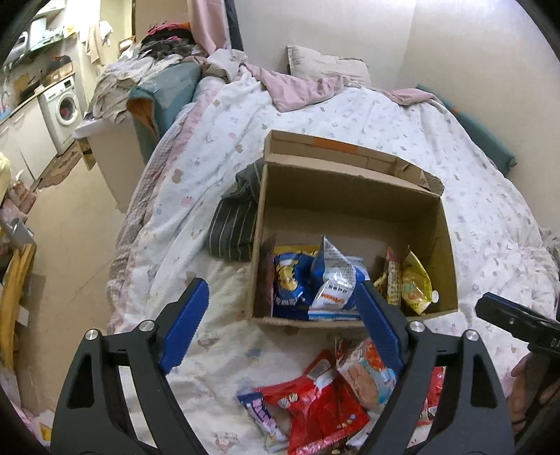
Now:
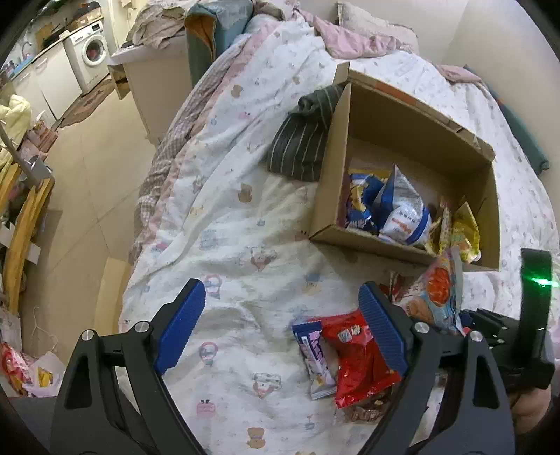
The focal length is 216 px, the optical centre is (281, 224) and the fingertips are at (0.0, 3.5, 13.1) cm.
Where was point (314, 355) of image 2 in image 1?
[259, 418]
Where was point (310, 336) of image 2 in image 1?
[253, 404]
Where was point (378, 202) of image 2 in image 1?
[311, 275]
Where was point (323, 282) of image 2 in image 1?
[264, 356]
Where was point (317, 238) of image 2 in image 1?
[252, 321]
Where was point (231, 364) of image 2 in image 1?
[195, 425]
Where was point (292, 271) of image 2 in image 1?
[233, 350]
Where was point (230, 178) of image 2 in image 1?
[177, 266]
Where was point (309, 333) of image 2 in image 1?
[252, 401]
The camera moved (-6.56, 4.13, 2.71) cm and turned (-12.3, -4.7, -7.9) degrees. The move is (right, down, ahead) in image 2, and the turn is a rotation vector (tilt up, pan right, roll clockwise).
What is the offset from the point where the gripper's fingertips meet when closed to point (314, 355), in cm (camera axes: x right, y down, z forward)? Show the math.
Match in image 1: (259, 418)
Lens distortion: too large to triangulate
Depth ≈ 17.8 cm
Right of the camera ≈ 3.2 cm
Down from the camera ≈ 12.5 cm
Offset = (right, down, depth) − fingertips = (3.2, 12.5, 17.8) − (0.0, 3.5, 13.1) = (3.2, 9.0, 4.7) cm
Between the fingers? no
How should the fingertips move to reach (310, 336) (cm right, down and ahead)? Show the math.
Match in image 1: (253, 404)
Lens distortion: too large to triangulate
Depth ≈ 18.6 cm
Right of the camera ≈ 2.8 cm
Down from the camera ≈ 10.8 cm
Offset = (right, down, depth) − fingertips = (2.8, 10.8, 18.6) − (0.0, 3.5, 13.1) = (2.8, 7.3, 5.5) cm
Between the fingers? no
